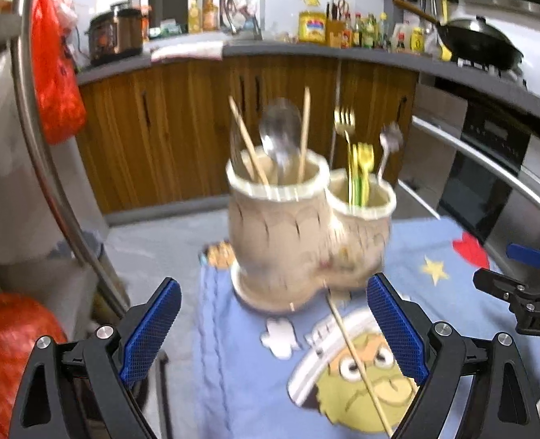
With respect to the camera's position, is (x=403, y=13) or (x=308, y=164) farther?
(x=403, y=13)

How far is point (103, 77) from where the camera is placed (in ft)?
2.300

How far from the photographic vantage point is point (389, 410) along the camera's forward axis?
164mm

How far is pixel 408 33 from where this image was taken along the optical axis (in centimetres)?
91.9

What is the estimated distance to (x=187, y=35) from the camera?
1114mm

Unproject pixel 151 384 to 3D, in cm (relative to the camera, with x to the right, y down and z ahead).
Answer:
(-31.9, 44.3, 50.6)

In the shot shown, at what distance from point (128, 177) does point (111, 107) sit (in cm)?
33.6

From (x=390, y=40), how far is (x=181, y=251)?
1.524 metres

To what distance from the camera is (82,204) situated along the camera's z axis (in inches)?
34.65

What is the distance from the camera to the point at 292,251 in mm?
200

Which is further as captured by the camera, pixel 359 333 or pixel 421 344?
pixel 359 333

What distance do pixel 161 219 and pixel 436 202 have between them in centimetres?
120.2

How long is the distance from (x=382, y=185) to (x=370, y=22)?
136.4 centimetres

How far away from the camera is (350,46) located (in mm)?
1066

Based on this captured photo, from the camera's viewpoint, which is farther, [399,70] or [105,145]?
[105,145]

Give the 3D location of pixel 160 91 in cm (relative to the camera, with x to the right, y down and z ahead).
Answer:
(-43.8, -50.1, 83.1)

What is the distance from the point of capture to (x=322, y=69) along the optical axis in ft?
3.071

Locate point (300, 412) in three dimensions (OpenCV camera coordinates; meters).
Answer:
(0.026, 0.174, 0.175)

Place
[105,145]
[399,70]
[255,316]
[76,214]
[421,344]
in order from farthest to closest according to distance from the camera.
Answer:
[105,145], [76,214], [399,70], [255,316], [421,344]

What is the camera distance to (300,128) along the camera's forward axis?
0.214 m

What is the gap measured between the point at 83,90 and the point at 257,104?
0.762m

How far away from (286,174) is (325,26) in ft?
4.575

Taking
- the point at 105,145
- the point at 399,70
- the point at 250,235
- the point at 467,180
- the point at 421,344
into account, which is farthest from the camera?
the point at 105,145
